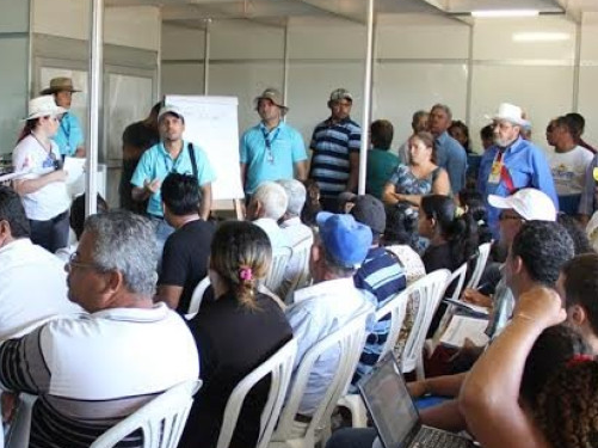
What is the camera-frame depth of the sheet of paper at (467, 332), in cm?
312.1
